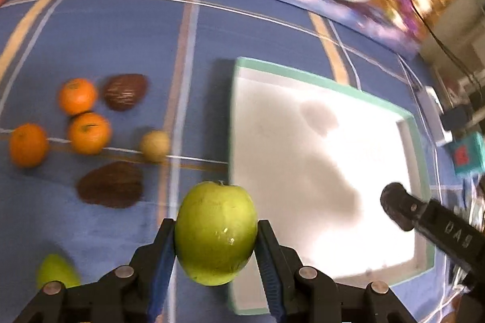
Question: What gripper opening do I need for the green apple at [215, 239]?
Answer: 3.6 cm

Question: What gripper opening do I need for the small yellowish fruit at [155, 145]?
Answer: 2.6 cm

